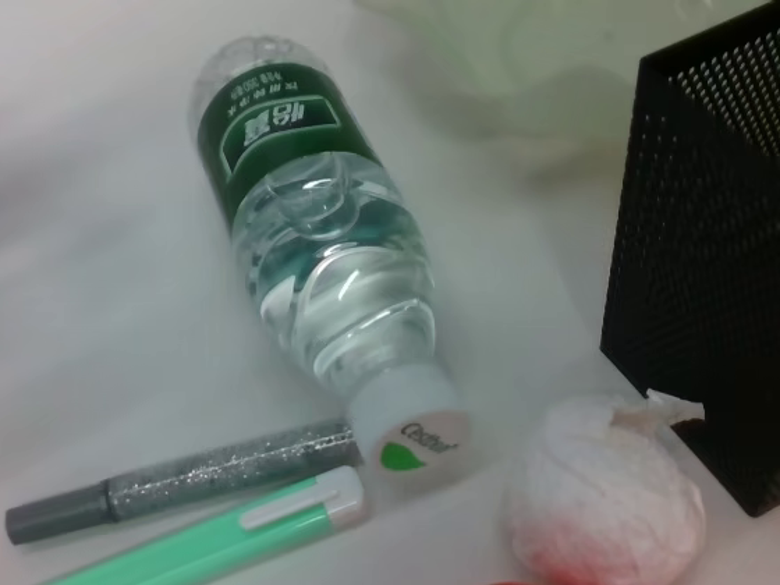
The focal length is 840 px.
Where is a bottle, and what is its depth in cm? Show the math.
Pixel: (326, 237)
Opposite edges: (248, 291), (411, 219)
Apparent size = √((411 − 248)² + (291 − 219)²) = 178 px
True size ≈ 5.6 cm
Depth = focal length × true size / apparent size = 840 × 5.6 / 178 = 26.4 cm
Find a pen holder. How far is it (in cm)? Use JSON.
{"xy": [691, 319], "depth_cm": 22.0}
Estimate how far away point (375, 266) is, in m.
0.247
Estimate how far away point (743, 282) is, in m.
0.192
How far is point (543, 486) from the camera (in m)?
0.218
